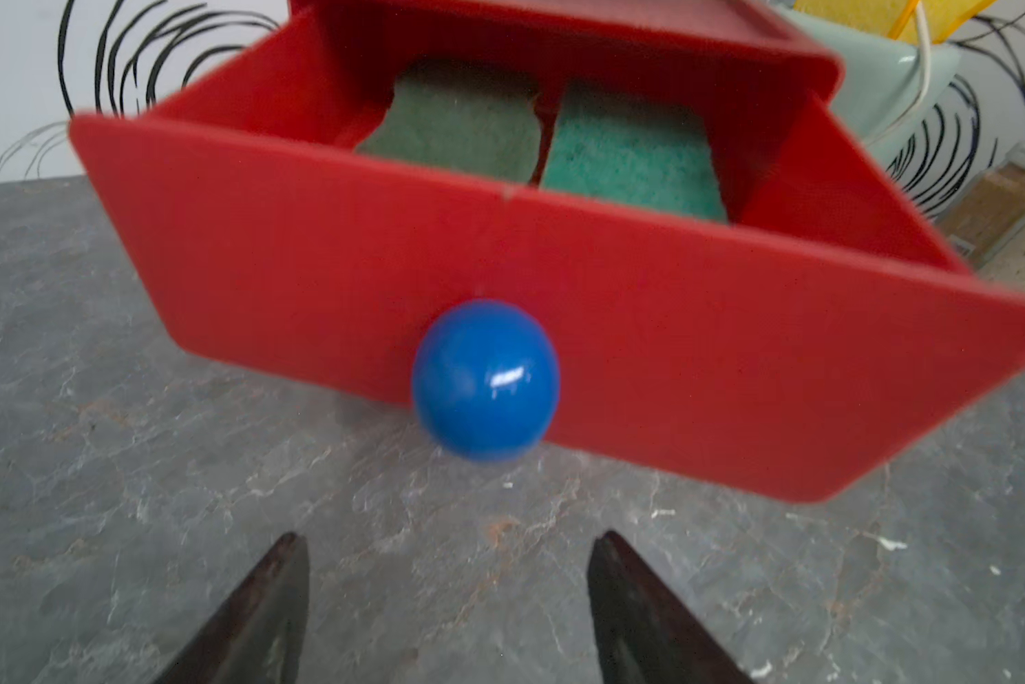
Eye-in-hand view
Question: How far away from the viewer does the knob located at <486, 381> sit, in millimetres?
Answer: I'd say 86 millimetres.

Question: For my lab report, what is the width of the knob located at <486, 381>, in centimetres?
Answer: The knob located at <486, 381>: about 3.0 centimetres.

